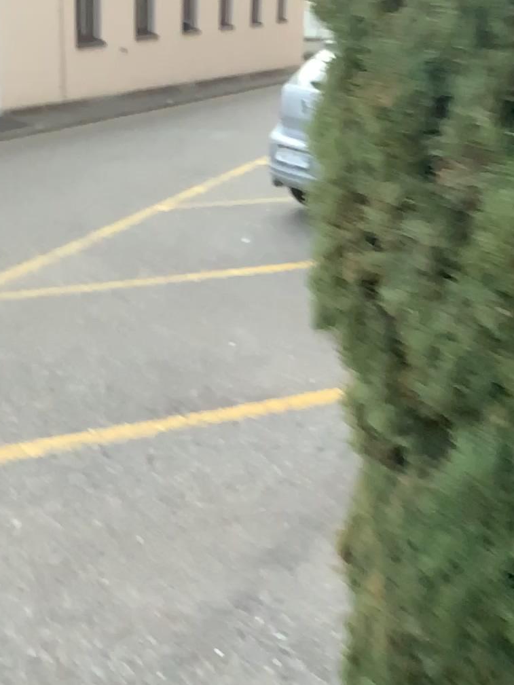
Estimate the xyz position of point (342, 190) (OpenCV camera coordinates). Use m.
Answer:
(0.10, -0.17, 1.23)

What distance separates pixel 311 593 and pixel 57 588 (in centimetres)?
71

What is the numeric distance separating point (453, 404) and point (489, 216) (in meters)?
0.29

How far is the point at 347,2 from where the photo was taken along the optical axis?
1.24 m

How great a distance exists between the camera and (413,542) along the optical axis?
1.22 metres

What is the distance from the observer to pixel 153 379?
4.72m

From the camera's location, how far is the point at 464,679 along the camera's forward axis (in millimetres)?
1194

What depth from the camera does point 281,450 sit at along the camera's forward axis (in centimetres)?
403

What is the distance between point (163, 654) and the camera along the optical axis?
8.84 feet

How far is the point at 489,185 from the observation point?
0.94m

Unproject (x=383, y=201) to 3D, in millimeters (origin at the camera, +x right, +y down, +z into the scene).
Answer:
(129, -145, 1122)

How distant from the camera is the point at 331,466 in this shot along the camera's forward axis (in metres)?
3.93

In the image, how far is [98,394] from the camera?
14.9 ft

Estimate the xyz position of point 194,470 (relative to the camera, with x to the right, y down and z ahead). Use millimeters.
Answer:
(-220, 453, 3822)
